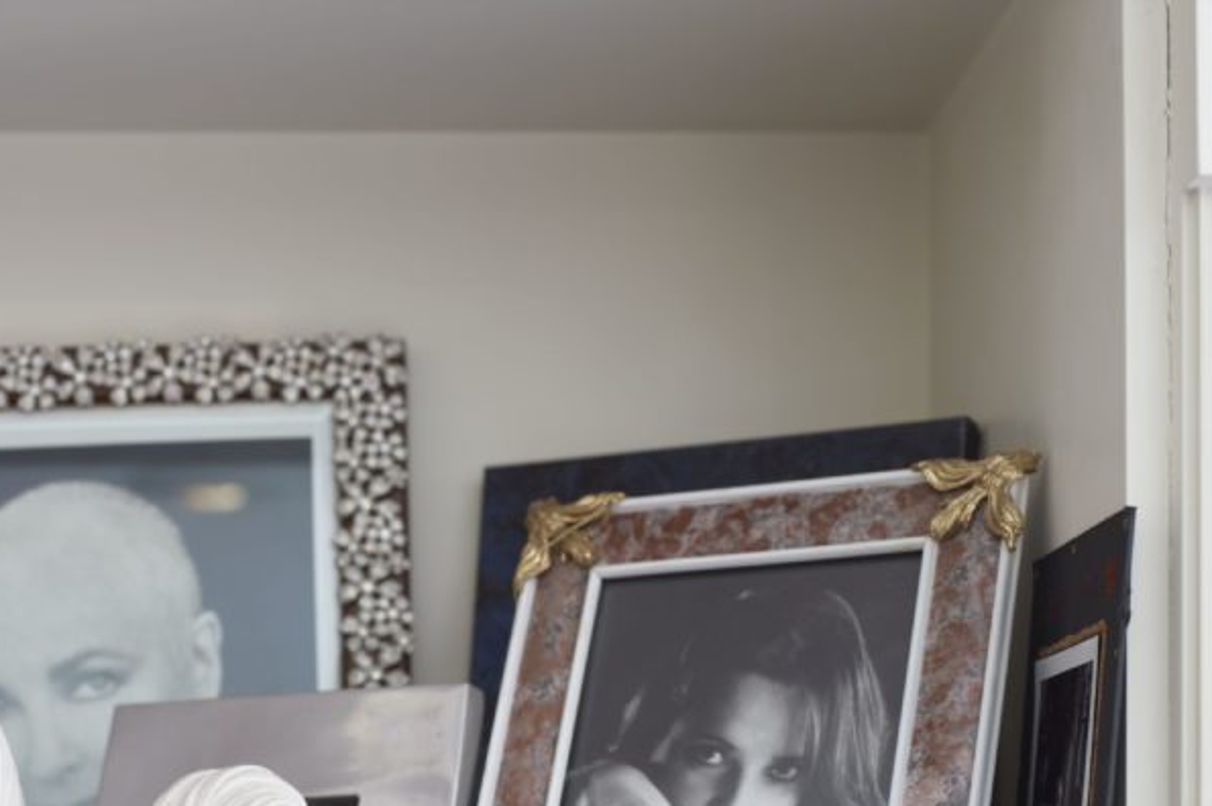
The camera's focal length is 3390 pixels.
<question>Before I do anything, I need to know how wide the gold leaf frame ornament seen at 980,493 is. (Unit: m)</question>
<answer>0.043 m</answer>
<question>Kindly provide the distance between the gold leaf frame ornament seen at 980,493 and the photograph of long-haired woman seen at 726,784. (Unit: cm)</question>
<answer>14.6 cm</answer>
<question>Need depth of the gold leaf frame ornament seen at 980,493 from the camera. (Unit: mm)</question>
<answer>1281 mm</answer>
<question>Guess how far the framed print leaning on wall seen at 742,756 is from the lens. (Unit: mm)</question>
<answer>1292 mm</answer>
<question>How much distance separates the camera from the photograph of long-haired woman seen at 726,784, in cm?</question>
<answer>128.9 cm</answer>
